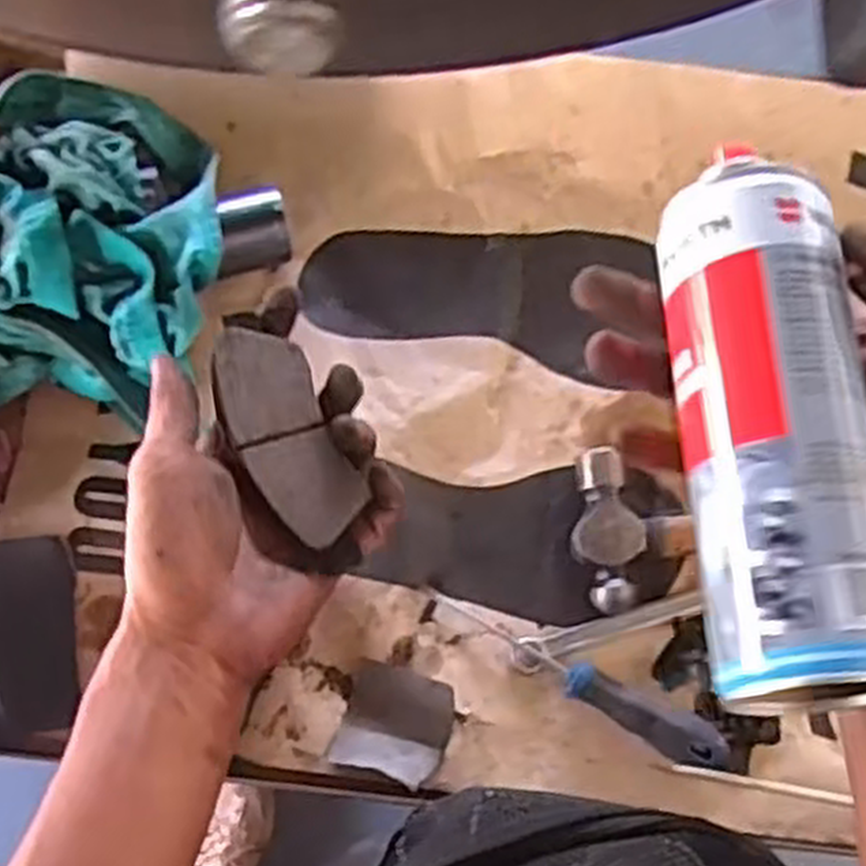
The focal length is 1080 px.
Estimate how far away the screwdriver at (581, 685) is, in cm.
61.8
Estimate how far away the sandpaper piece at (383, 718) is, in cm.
62.2
